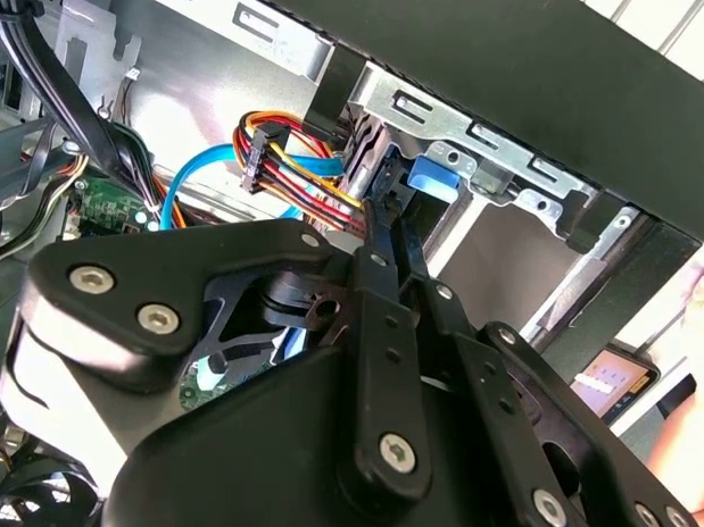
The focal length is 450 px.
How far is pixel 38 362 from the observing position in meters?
0.07

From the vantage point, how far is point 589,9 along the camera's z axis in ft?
0.37

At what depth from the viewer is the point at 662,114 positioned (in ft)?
0.41

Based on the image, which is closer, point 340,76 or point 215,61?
point 340,76

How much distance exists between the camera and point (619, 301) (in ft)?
0.50

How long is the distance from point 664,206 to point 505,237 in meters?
0.11

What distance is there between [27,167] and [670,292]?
44.5 centimetres

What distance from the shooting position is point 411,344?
0.09 metres

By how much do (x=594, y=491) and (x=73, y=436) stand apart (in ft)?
0.30

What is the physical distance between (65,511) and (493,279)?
34.3cm

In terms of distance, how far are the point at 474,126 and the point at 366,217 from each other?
0.140 feet

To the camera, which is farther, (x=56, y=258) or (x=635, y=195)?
(x=635, y=195)

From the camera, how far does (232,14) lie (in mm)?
115

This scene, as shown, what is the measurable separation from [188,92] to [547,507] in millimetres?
294

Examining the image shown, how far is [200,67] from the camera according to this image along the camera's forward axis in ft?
0.91

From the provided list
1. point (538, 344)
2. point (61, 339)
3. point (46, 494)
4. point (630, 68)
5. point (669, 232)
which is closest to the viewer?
point (61, 339)

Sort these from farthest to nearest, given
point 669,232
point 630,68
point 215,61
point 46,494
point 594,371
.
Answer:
point 594,371, point 46,494, point 215,61, point 669,232, point 630,68

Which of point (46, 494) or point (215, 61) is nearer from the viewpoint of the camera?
point (215, 61)

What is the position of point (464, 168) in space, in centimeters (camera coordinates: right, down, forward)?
(3.6, -3.1, 14.5)

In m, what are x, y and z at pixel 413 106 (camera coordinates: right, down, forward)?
(0.017, -0.044, 0.126)

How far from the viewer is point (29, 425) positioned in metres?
0.08

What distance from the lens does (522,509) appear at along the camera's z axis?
6.3cm

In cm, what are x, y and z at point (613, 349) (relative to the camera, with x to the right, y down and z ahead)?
(21.8, 7.2, 37.3)
